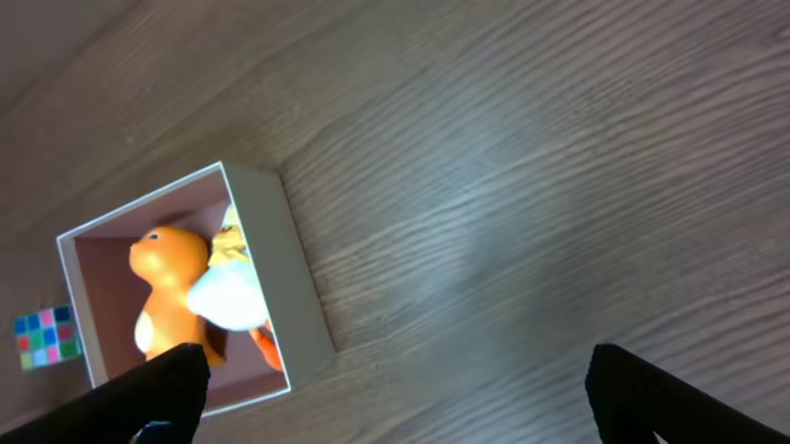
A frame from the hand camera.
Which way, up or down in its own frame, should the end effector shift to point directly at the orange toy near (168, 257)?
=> down
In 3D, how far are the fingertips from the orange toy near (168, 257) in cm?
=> 35.1cm
